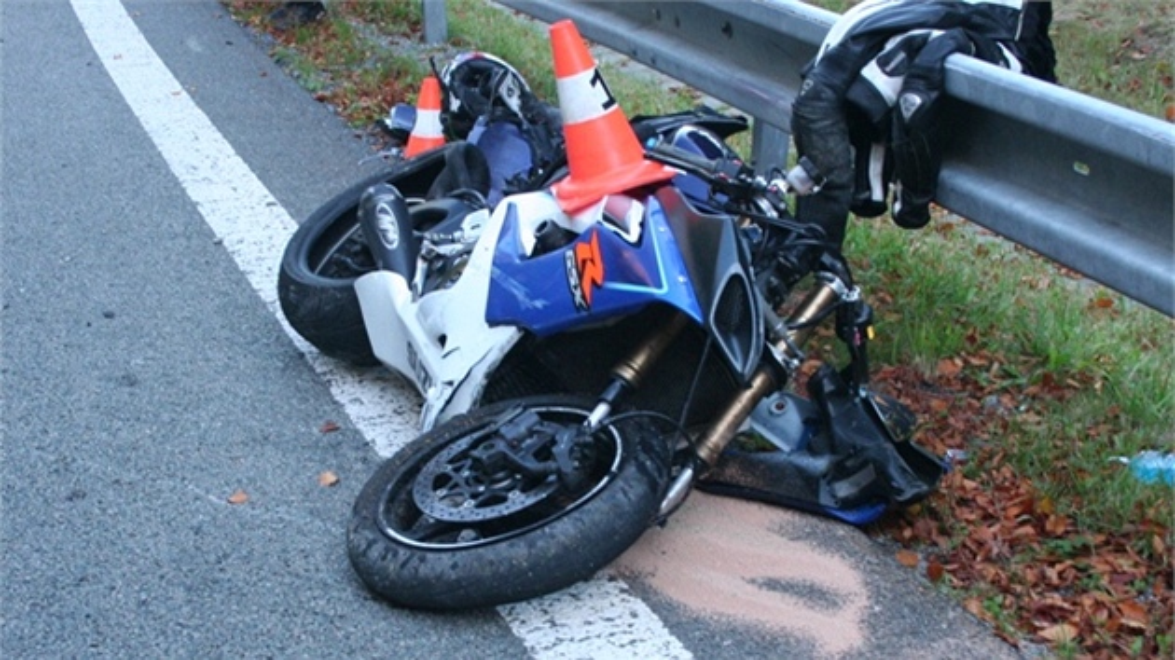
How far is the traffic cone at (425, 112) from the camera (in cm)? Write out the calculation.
Edge pixels: (432, 75), (411, 158)
Real size ≈ 35.9 cm
Size in the image = √((432 - 411)² + (158 - 75)²) = 86 px
Focal length ≈ 1550 px
Distance = focal length · real size / size in the image = 1550 · 35.9 / 86 = 647.0 cm
